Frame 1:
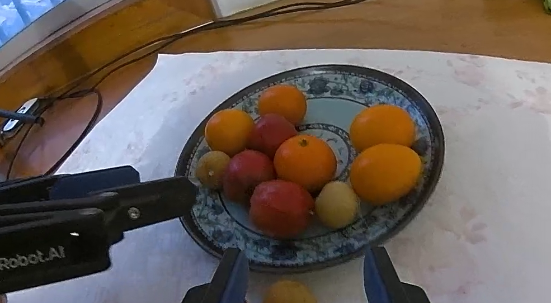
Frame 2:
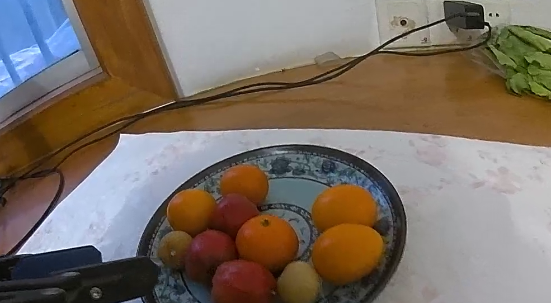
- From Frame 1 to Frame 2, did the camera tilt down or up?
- Up.
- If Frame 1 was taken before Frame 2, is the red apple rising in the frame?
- No.
